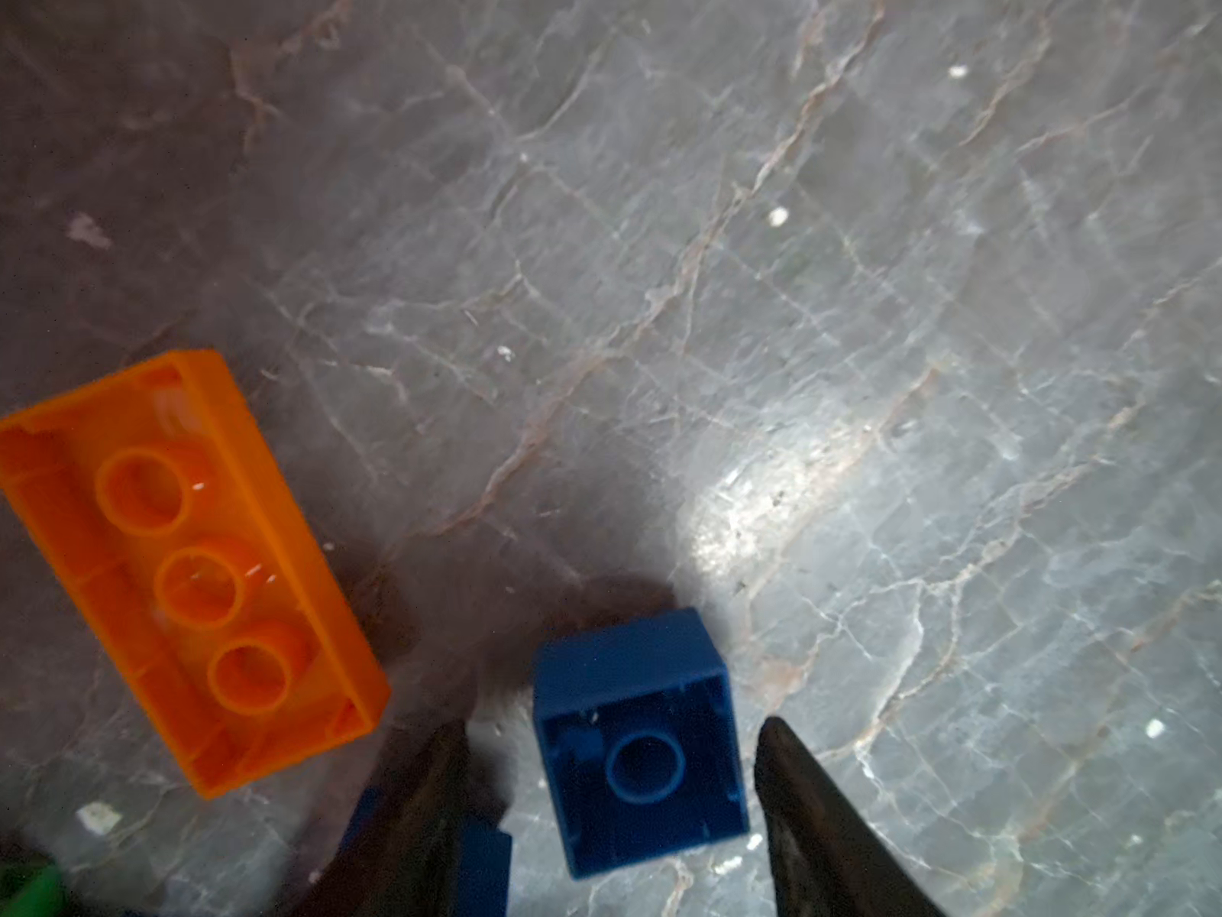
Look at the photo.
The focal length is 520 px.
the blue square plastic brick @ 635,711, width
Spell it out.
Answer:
three centimetres
